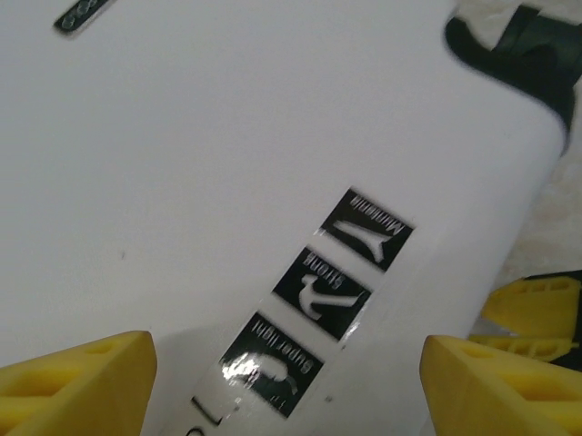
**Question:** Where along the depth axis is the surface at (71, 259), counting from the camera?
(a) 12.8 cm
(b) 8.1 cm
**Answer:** (a) 12.8 cm

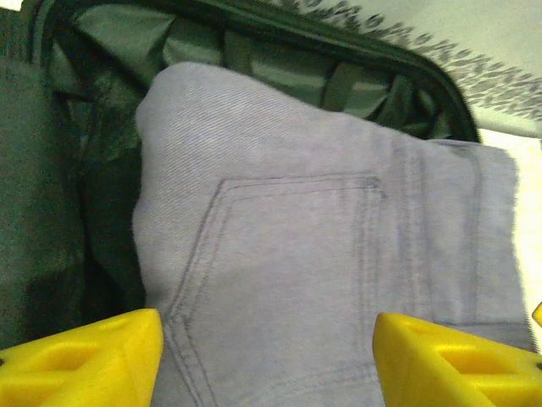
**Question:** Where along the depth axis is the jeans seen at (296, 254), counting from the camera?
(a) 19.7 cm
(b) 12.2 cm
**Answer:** (a) 19.7 cm

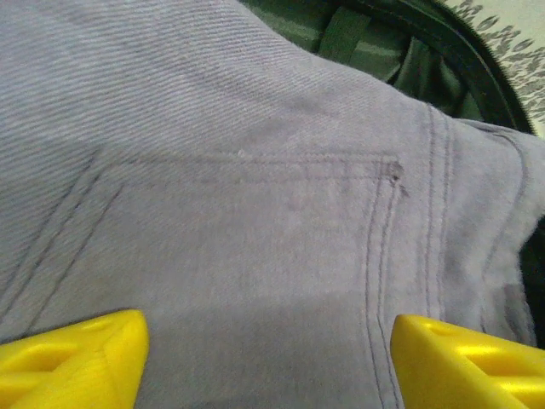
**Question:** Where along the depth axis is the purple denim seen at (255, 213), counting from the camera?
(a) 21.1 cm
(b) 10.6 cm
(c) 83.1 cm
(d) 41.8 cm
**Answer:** (b) 10.6 cm

